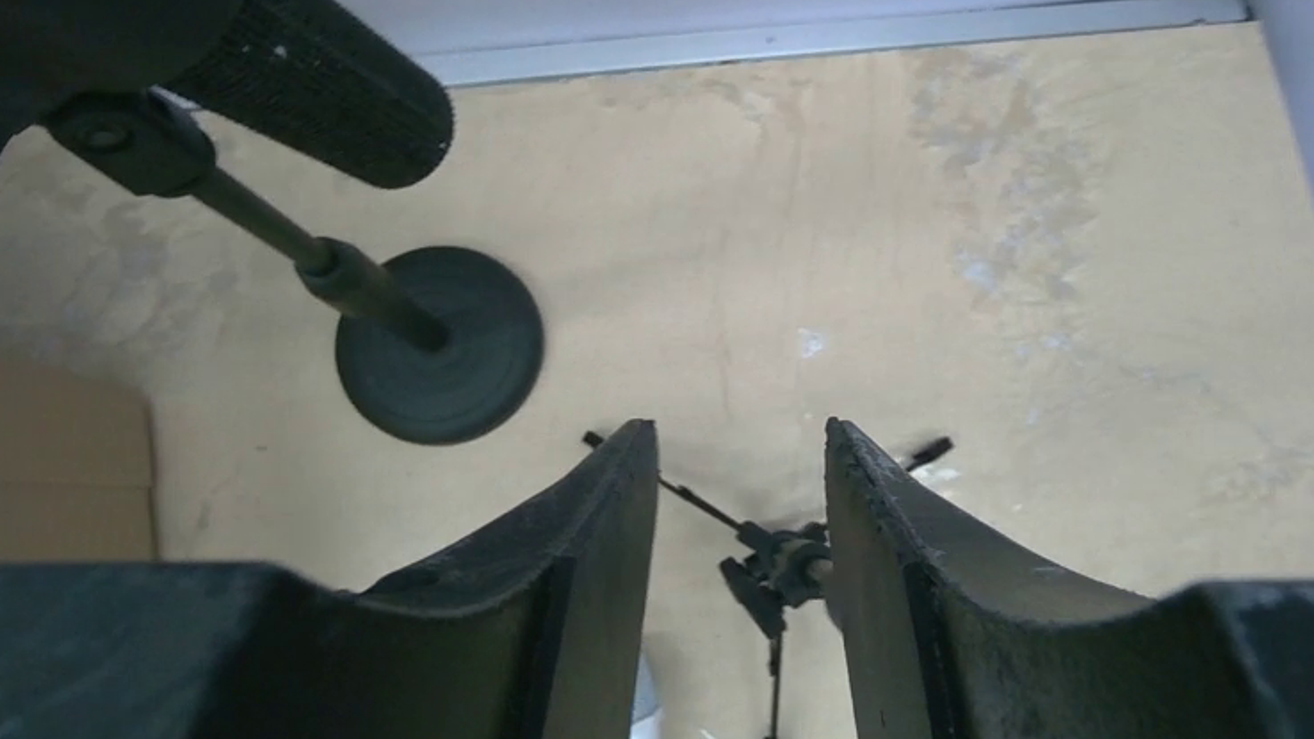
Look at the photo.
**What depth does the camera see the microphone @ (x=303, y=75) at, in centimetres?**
17.7cm from the camera.

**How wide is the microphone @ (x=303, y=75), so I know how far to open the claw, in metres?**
0.035m, roughly.

